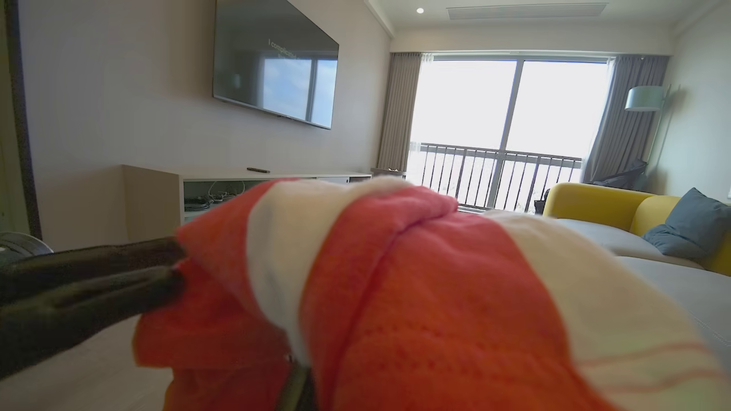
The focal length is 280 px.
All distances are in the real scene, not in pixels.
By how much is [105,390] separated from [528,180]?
11.861 ft

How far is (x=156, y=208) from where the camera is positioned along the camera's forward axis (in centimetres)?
117.5

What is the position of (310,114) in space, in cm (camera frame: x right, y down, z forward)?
(-41.1, -68.4, 213.5)

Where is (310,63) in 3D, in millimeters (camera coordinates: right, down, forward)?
(-396, -1031, 2049)

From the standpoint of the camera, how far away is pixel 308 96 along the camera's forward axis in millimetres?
2081

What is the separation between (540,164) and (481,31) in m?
1.61

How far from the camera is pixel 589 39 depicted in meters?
2.70

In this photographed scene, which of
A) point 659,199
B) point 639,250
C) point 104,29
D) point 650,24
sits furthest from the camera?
point 650,24

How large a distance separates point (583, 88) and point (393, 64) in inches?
81.43

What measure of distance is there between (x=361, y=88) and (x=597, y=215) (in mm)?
2359

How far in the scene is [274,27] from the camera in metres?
1.70

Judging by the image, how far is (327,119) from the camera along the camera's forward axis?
7.657 ft

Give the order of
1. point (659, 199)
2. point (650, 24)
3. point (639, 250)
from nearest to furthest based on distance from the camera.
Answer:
point (639, 250), point (659, 199), point (650, 24)

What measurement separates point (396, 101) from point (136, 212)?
2869 millimetres

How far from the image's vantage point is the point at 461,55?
3303 mm

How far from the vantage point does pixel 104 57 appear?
1062mm

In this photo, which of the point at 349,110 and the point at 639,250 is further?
the point at 349,110

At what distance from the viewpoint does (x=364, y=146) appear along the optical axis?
10.458ft

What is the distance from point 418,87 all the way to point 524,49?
115.4 cm

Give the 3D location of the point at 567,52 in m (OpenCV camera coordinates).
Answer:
(2.067, -1.557, 2.821)

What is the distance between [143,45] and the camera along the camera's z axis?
3.847 feet

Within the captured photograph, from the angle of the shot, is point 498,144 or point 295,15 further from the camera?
point 498,144
